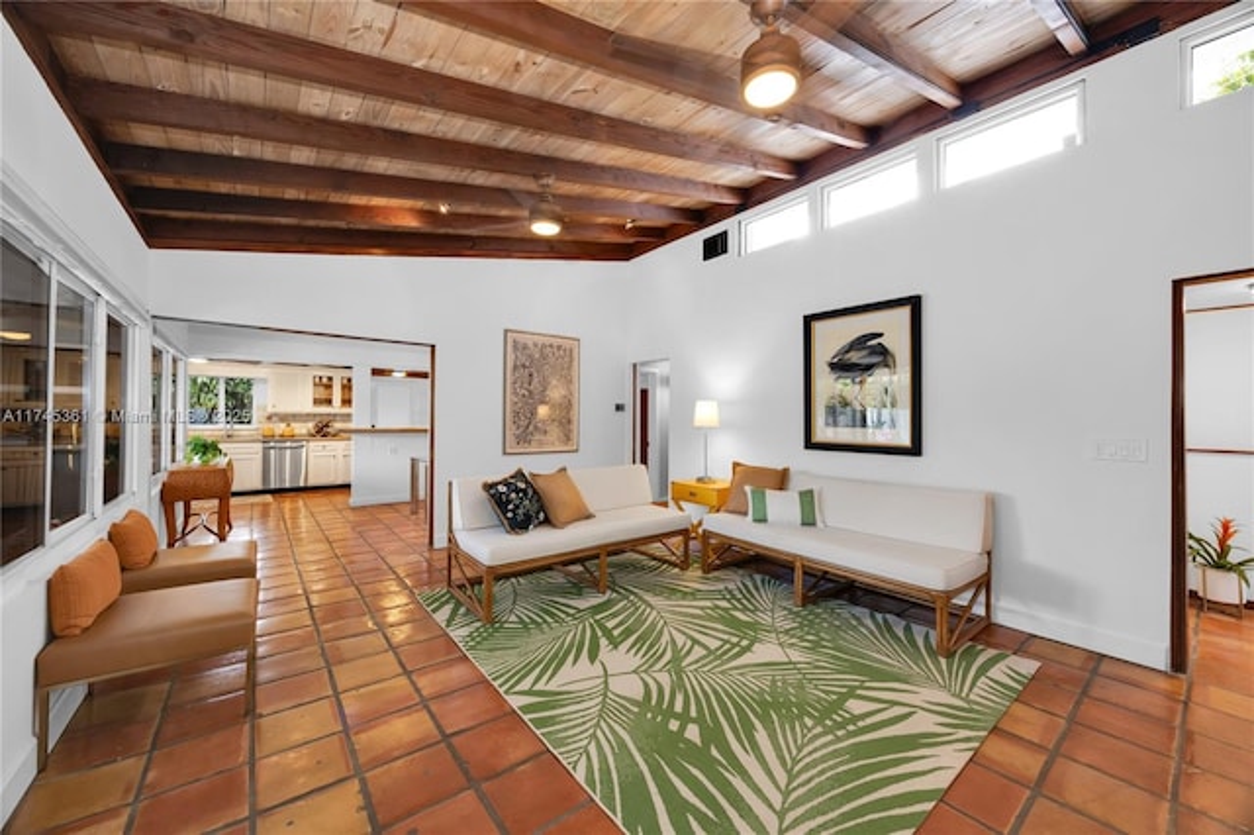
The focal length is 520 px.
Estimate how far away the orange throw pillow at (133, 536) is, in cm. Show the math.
Opposite edges: (124, 514), (147, 567)
Actual size ≈ 32.0 cm
Size in the image = √((147 - 124)² + (567 - 514)²) = 58 px
Depth = focal length · actual size / size in the image = 520 · 32.0 / 58 = 286.9 cm
